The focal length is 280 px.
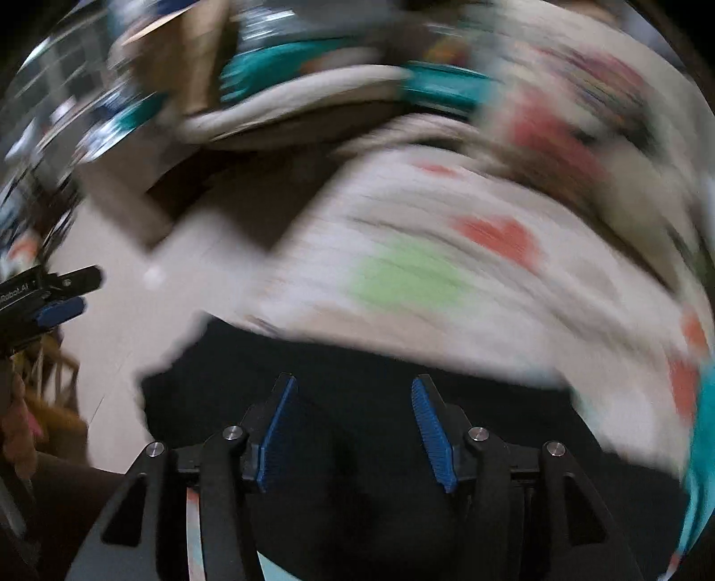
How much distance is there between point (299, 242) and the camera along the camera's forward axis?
27.8 cm

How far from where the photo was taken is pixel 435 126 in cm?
33.1

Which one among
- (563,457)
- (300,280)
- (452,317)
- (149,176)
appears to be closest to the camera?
(563,457)

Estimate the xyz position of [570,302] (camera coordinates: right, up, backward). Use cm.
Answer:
(19.4, 0.5, -19.0)

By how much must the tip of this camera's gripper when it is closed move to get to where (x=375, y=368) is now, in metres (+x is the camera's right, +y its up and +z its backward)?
(0.014, -0.005, -0.057)

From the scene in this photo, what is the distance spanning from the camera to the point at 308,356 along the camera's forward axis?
0.195 m

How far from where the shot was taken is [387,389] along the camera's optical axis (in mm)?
177

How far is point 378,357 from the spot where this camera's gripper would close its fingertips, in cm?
6.4

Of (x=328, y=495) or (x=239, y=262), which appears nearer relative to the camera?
(x=328, y=495)

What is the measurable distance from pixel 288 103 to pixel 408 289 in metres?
0.362

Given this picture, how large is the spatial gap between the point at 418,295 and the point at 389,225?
0.281 ft

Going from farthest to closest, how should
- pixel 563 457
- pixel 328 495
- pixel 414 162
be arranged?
pixel 414 162, pixel 328 495, pixel 563 457

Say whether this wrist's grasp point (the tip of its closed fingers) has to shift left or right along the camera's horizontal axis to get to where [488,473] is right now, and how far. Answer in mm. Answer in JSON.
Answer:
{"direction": "right", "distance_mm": 34}

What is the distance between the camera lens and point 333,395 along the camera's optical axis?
0.178m

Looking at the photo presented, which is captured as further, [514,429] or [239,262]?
[239,262]

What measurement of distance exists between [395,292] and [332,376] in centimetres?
8.4

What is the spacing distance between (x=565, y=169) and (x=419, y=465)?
335mm

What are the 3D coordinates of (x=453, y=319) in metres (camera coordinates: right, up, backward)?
(0.077, -0.009, -0.204)

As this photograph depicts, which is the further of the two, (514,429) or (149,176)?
(149,176)

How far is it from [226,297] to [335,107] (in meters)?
0.539

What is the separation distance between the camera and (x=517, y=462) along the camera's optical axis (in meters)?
0.062

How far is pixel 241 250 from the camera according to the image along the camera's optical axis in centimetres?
76.2

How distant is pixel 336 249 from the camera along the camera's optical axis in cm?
25.5

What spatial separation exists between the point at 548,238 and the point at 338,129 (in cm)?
34.4

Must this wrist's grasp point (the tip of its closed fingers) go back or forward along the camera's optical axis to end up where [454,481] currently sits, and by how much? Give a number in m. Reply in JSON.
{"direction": "back", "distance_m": 0.069}

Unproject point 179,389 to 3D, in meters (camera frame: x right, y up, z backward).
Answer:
(-0.145, -0.067, -0.189)

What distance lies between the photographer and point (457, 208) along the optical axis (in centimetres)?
26.1
